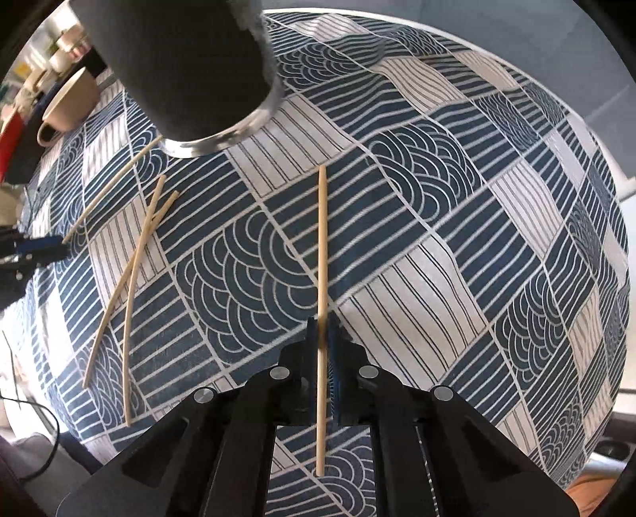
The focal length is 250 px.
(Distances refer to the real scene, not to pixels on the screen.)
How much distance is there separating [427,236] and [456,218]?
0.027 metres

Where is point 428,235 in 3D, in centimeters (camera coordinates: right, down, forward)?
(6.7, -1.8, 13.5)

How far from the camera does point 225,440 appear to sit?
47mm

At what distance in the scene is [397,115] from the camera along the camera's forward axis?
0.154 meters

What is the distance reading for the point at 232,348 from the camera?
0.126 metres

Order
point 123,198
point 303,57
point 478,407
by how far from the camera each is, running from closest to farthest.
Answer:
point 478,407, point 123,198, point 303,57

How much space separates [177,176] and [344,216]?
12.4 cm

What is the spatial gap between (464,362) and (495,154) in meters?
0.164

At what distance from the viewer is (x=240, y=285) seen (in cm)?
13.3

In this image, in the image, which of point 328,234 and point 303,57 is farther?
point 303,57

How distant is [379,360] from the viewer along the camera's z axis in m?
0.122

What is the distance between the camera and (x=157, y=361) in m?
0.125

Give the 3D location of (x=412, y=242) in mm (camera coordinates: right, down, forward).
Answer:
(56, -13, 134)

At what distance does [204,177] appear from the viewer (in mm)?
148

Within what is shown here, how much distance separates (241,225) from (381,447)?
13.1 centimetres

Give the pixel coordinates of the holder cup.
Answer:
(187,68)

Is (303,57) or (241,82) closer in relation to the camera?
(241,82)

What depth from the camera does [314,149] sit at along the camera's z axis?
149 millimetres
